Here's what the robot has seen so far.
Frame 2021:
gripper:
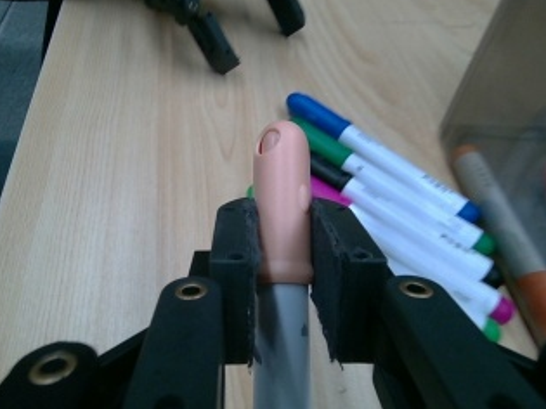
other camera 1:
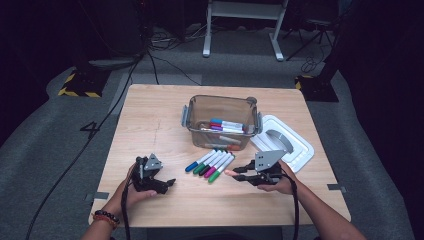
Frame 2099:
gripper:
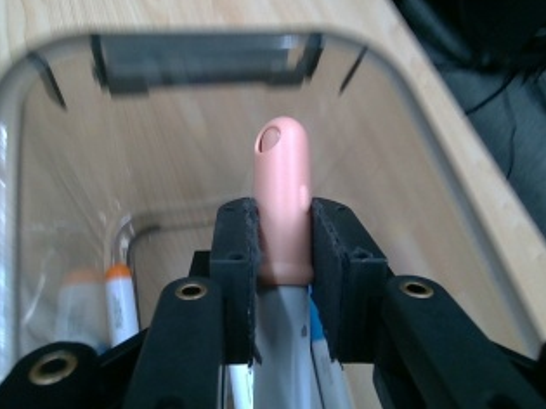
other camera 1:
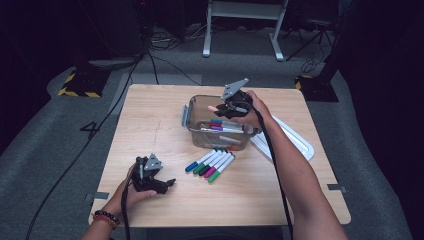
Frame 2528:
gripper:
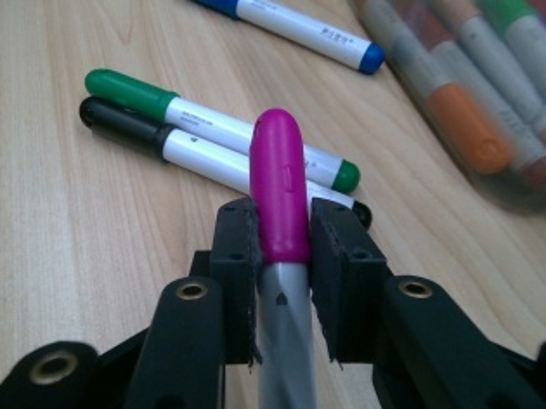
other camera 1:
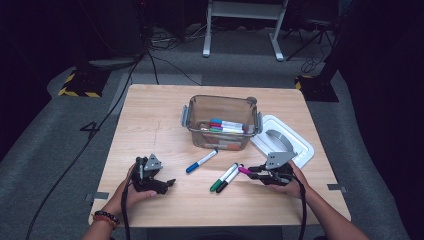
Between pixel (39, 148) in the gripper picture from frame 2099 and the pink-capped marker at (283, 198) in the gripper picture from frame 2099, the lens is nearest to the pink-capped marker at (283, 198) in the gripper picture from frame 2099.
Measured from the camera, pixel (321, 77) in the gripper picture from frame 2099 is 7 inches away.
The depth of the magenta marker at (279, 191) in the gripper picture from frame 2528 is 4 inches.
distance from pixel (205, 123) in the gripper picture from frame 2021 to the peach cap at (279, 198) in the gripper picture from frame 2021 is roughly 6 inches
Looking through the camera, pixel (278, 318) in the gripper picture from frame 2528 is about 3 inches away.
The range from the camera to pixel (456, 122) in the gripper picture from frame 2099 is 14 inches.
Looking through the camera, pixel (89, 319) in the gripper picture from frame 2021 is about 6 inches away.
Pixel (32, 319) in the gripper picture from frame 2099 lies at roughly 4 inches from the camera.
